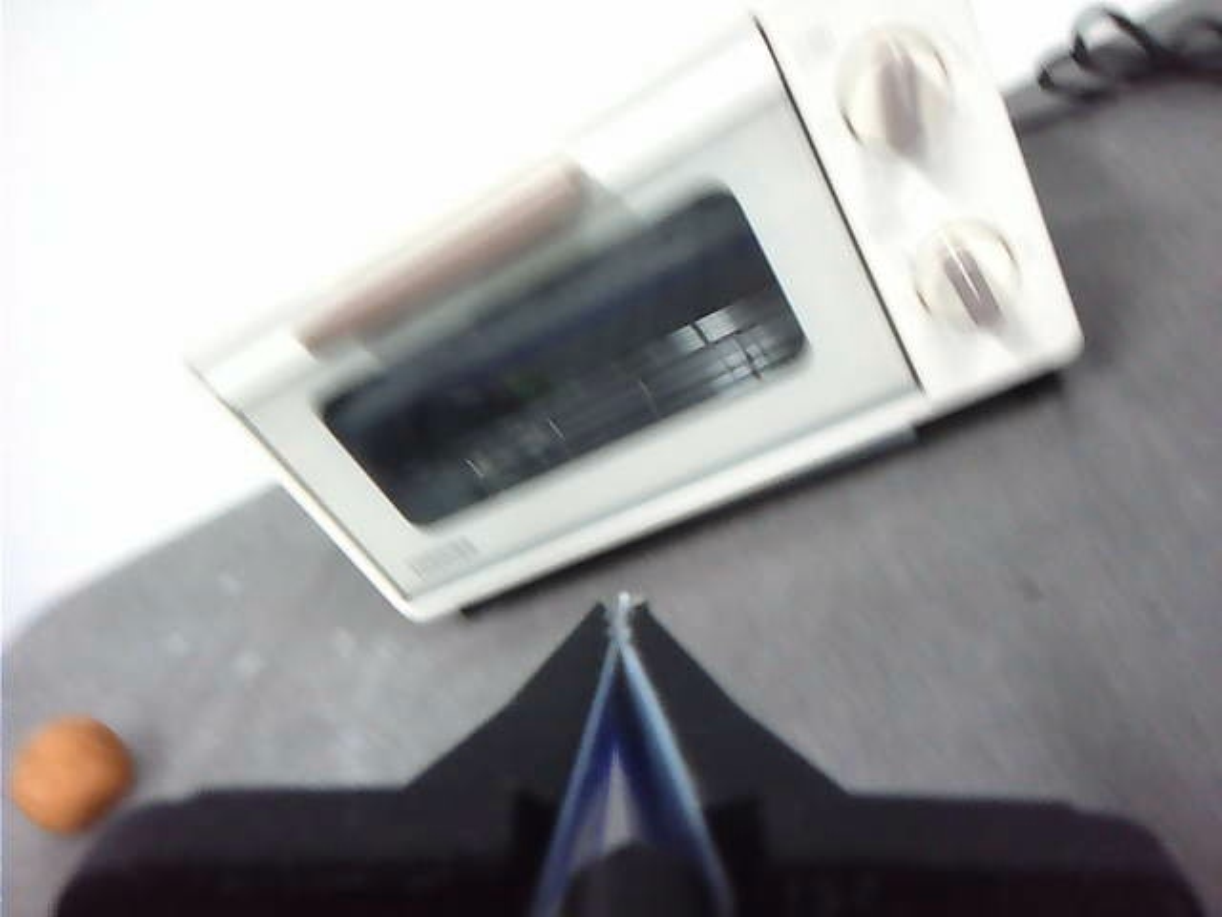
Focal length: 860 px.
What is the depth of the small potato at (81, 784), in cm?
54.8
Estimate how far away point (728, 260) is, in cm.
35.5
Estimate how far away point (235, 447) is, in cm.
91.6
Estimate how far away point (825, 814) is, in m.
0.06
